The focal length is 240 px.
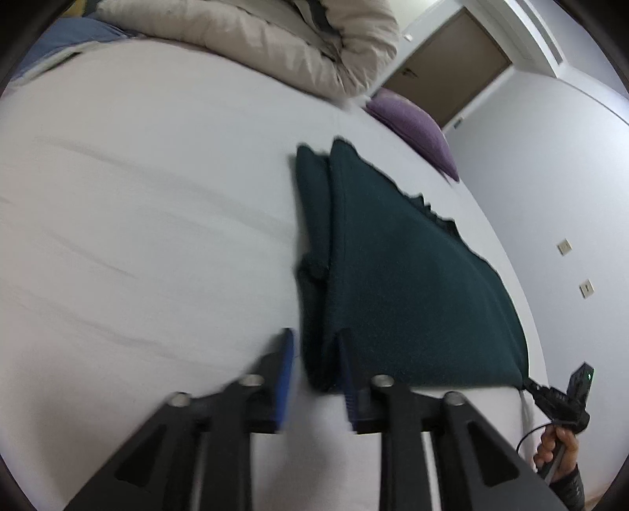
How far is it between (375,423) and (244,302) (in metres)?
0.084

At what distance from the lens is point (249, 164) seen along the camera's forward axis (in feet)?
0.581

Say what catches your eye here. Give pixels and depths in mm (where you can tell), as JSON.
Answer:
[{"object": "door", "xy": [444, 67]}, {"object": "dark green knitted garment", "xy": [409, 275], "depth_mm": 190}, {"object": "purple pillow", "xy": [413, 126], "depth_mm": 626}, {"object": "white bed sheet", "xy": [149, 220], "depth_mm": 107}, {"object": "rolled beige duvet", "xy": [275, 39]}]

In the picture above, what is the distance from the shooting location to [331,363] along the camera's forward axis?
0.378ft

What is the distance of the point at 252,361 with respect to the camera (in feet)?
0.338

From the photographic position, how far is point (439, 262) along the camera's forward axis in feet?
0.753

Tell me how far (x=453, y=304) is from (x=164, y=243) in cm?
24.5

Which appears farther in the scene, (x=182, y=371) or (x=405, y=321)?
(x=405, y=321)

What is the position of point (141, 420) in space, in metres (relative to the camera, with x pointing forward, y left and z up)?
(0.061, 0.069, -0.060)

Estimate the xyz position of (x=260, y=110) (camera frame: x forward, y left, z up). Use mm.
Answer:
(247, 67, 197)

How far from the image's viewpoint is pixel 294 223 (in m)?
0.168

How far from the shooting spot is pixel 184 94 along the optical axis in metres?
0.187

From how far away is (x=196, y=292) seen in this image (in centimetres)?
10.5

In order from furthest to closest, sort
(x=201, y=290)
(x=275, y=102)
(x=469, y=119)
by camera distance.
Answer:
(x=469, y=119) > (x=275, y=102) > (x=201, y=290)

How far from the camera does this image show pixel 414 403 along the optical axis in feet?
0.206

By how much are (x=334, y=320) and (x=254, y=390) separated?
0.066 metres

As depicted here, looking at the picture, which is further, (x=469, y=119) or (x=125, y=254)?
(x=469, y=119)
